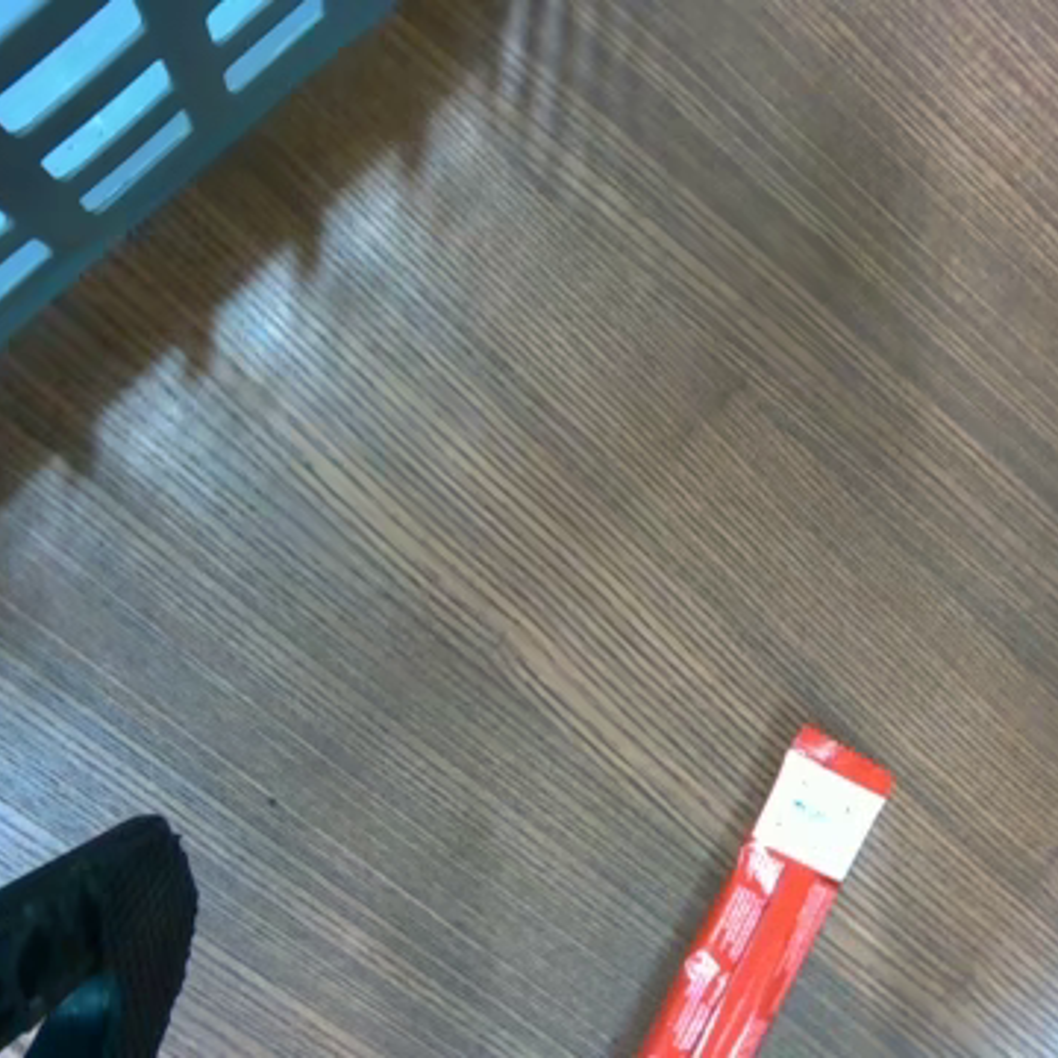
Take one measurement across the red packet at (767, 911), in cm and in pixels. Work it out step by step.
Real size ≈ 2.8 cm
Opposite edges: (725, 891), (814, 935)
Size in pixels = √((814 - 725)² + (935 - 891)²) = 99 px
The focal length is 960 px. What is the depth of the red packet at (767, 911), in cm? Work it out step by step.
Distance = focal length · real size / size in pixels = 960 · 2.8 / 99 = 27.2 cm
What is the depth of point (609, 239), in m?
0.258
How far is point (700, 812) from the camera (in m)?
0.257
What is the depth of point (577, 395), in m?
0.254
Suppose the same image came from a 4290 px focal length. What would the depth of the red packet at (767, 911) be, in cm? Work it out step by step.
Distance = focal length · real size / size in pixels = 4290 · 2.8 / 99 = 121.3 cm
